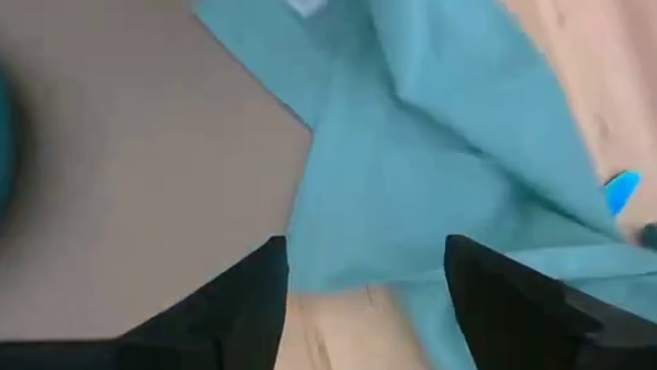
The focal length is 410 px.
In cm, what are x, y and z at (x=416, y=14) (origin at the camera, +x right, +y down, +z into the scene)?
(5.8, -11.2, 26.6)

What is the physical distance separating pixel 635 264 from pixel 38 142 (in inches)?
14.64

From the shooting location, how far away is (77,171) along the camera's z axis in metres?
0.245

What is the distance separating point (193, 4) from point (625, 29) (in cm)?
32.1

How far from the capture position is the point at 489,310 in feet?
0.272

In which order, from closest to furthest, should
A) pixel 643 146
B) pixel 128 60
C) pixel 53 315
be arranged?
pixel 53 315
pixel 128 60
pixel 643 146

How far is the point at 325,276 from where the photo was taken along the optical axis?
253 millimetres

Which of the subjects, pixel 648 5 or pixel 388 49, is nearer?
pixel 388 49

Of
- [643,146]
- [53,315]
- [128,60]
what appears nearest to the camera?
[53,315]

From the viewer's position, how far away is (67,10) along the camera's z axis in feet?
0.855

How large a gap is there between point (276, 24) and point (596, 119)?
0.239 m

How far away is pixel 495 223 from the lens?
26.8cm

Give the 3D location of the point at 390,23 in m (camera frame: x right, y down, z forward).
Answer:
(0.040, -0.105, 0.263)

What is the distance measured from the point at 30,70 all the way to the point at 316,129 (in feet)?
0.599

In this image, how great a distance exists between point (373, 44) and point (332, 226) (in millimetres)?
129

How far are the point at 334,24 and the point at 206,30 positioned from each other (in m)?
0.087

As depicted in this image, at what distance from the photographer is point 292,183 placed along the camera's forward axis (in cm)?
25.9

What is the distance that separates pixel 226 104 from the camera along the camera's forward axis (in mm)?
262

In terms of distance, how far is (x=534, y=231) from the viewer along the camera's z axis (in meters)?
0.264

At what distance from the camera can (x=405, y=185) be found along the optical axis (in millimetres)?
268

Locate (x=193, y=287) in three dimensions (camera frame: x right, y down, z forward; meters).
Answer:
(-0.080, 0.061, 0.242)

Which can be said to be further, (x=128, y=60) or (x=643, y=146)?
(x=643, y=146)
